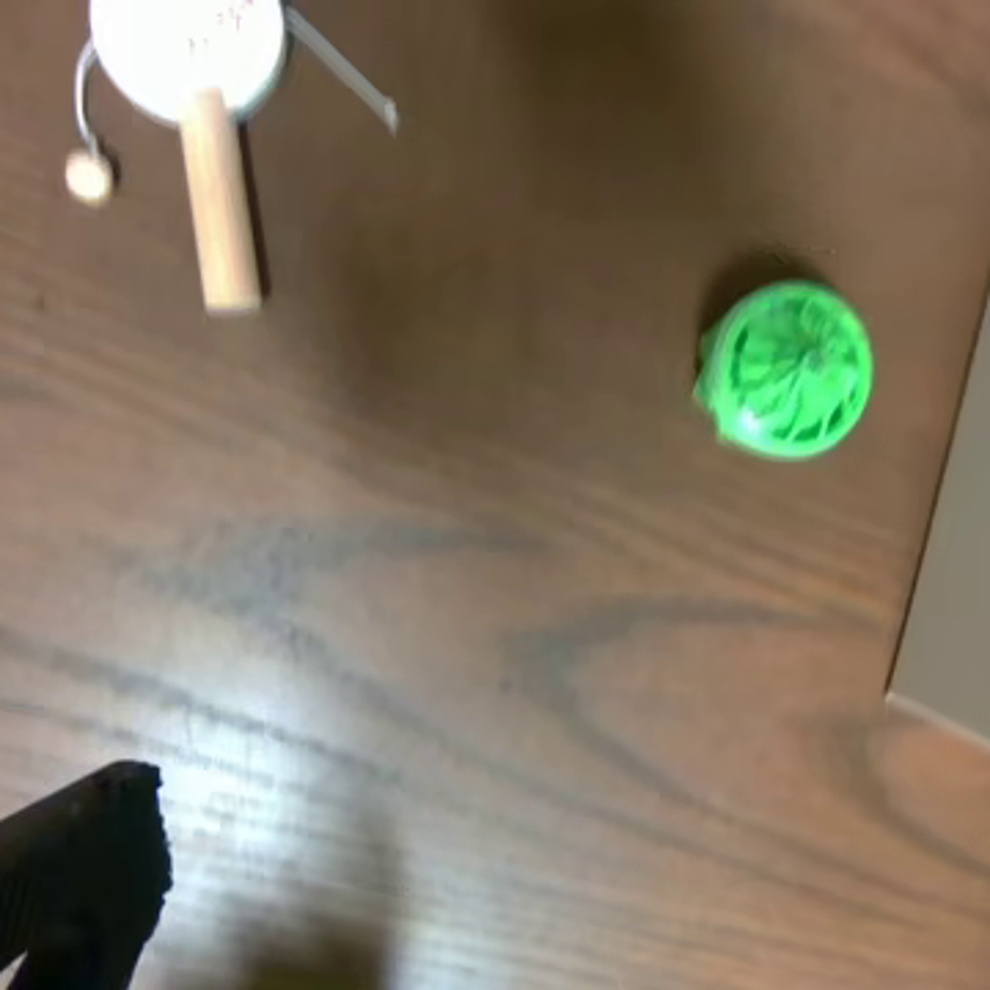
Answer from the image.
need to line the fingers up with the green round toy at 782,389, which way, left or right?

For the green round toy at 782,389, it's right.

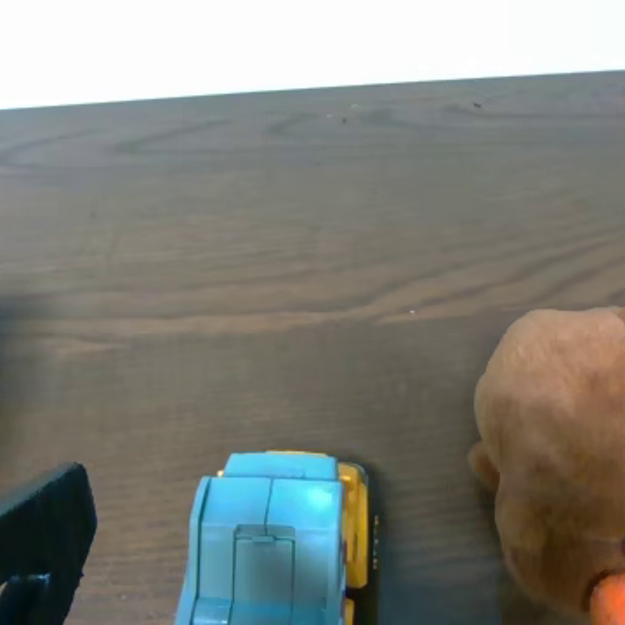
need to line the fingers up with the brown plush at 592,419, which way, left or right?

For the brown plush at 592,419, it's right.

